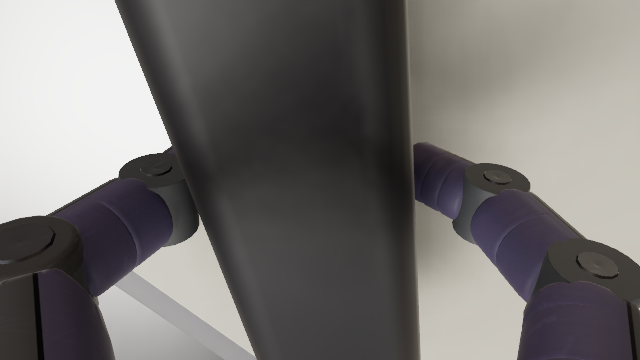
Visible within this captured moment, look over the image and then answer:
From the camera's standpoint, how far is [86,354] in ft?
0.22

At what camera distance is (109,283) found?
3.71 inches

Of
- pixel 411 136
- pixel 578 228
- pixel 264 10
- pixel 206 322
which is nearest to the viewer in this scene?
pixel 264 10

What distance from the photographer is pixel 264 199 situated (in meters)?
0.09

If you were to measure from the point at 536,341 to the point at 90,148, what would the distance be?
169mm

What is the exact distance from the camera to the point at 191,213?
11.4 centimetres

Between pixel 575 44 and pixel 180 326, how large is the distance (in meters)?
0.20

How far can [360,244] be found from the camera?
0.10m

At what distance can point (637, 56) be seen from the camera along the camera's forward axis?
0.15 m

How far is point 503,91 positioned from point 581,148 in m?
0.04

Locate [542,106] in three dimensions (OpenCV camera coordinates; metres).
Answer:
(0.075, -0.025, 0.155)

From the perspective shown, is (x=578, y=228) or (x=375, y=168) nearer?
(x=375, y=168)

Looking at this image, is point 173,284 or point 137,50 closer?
point 137,50

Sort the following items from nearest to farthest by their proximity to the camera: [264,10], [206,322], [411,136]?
[264,10] < [411,136] < [206,322]

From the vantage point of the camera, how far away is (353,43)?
74mm

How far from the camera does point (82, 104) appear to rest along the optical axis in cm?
17.3

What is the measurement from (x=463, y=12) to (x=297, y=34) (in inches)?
3.44

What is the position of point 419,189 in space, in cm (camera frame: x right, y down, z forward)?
(2.7, 0.3, 12.6)

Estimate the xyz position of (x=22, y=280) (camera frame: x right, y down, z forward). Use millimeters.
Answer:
(-48, 16, 75)

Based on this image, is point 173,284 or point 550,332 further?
point 173,284

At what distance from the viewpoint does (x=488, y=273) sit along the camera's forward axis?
7.59 inches

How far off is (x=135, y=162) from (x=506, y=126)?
0.12 m
